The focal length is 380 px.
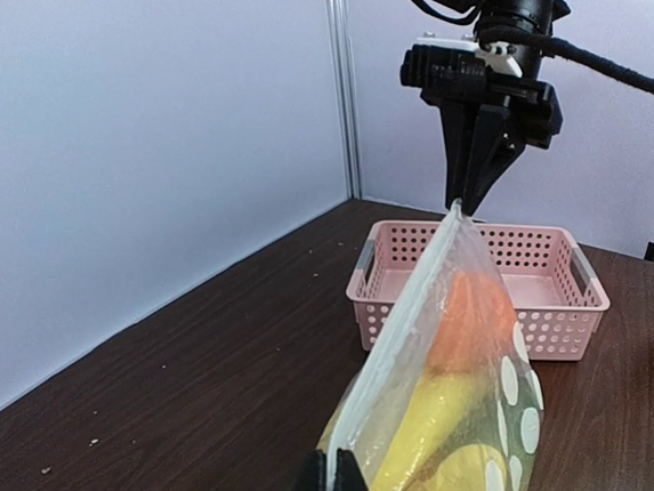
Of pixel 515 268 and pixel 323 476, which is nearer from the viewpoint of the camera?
pixel 323 476

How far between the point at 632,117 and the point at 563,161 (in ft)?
0.56

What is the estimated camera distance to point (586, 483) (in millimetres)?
239

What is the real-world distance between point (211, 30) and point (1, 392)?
678 mm

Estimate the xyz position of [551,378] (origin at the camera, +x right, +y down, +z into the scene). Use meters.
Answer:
(0.251, 0.145, 0.359)

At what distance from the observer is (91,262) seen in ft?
1.65

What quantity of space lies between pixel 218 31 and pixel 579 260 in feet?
2.21

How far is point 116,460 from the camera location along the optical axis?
31.9 centimetres

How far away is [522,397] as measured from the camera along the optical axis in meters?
0.21

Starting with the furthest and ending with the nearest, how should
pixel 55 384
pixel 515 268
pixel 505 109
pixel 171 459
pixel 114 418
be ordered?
pixel 515 268, pixel 55 384, pixel 114 418, pixel 171 459, pixel 505 109

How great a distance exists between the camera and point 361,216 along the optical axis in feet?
2.72

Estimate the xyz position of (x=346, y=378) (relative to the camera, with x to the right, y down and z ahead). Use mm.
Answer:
(22, 148, 410)

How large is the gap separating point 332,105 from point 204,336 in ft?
1.99

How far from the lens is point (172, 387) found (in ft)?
1.37

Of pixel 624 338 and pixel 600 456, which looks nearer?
pixel 600 456

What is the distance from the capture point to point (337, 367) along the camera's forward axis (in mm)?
429

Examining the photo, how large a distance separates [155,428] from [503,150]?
432mm

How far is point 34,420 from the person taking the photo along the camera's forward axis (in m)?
0.36

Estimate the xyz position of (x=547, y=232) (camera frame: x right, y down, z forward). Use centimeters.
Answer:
(32.7, -2.3, 50.6)

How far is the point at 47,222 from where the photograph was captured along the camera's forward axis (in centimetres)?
44.2

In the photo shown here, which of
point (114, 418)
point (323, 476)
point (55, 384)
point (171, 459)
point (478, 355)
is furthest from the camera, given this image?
point (55, 384)

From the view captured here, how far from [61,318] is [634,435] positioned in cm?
74.1

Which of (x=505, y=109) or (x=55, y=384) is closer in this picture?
(x=505, y=109)
